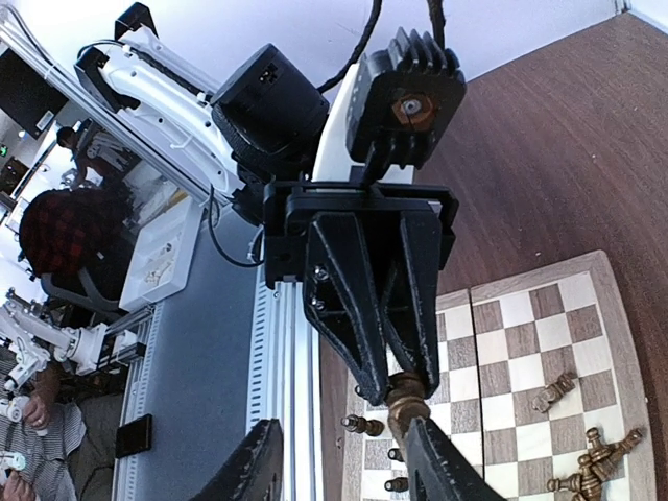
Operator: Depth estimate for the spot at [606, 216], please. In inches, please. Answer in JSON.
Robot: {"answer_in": 12.0}
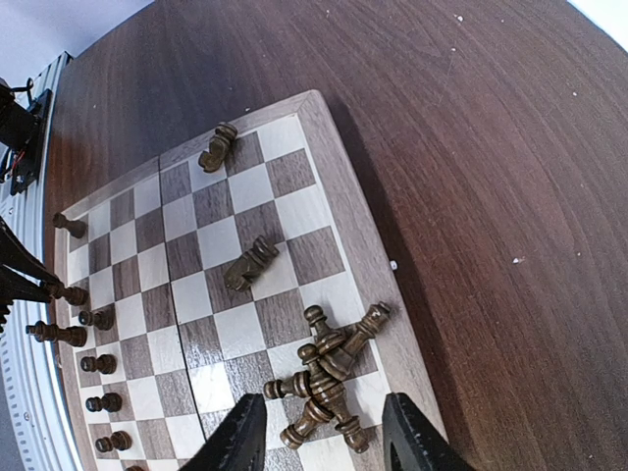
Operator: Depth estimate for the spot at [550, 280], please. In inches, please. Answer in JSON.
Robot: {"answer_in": 7.4}
